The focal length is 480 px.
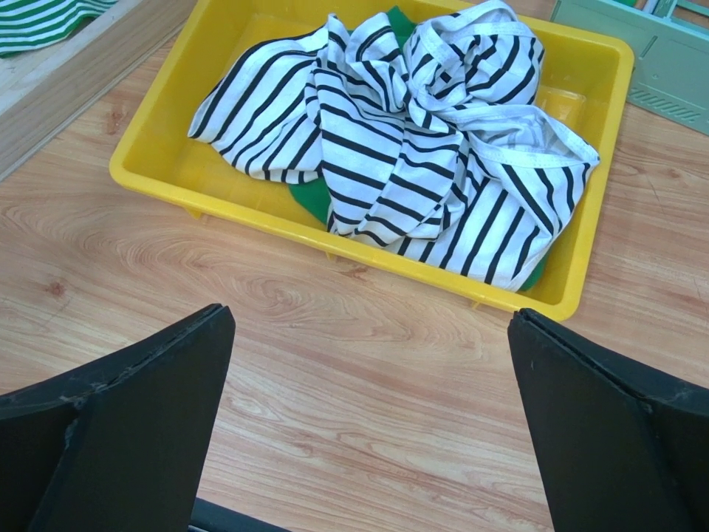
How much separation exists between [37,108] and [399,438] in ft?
1.41

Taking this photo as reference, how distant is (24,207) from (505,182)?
42.9 centimetres

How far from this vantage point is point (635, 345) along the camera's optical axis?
37.0 centimetres

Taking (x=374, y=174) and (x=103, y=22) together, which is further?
(x=103, y=22)

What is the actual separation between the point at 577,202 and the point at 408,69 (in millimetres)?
158

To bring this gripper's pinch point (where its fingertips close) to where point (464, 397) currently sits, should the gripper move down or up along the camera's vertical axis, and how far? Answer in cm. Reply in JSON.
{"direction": "down", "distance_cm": 8.7}

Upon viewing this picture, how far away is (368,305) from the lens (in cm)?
39.7

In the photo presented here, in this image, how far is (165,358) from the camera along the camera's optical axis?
0.345 ft

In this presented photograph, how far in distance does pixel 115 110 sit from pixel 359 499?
1.380ft

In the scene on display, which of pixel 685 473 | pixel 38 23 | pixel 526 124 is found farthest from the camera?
pixel 38 23

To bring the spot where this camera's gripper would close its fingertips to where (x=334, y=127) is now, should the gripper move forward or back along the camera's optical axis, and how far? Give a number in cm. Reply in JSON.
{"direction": "forward", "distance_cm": 16.2}

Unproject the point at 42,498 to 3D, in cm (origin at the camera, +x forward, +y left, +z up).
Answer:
(6.8, 4.4, -3.3)

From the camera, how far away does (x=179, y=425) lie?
11.3 cm

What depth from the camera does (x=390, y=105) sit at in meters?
0.35

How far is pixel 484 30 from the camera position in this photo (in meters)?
0.34

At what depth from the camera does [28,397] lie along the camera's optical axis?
0.08 m

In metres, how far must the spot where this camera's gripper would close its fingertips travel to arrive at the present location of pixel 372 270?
0.26

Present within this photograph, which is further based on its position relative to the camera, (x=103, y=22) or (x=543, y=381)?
(x=103, y=22)

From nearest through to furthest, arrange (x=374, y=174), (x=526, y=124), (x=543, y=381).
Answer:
(x=543, y=381)
(x=374, y=174)
(x=526, y=124)

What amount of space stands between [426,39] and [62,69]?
0.33 metres

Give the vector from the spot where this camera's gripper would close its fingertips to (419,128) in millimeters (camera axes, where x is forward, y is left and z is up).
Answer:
(197, -43, 117)

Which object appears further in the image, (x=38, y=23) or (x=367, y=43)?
(x=38, y=23)

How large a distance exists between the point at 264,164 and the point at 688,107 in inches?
14.59

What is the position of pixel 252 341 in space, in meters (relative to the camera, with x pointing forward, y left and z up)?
(0.396, 0.084, -0.062)

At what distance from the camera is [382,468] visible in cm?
36.0

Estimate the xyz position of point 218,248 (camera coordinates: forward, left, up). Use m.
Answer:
(0.422, 0.119, 0.015)

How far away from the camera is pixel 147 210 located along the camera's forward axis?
1.437 feet
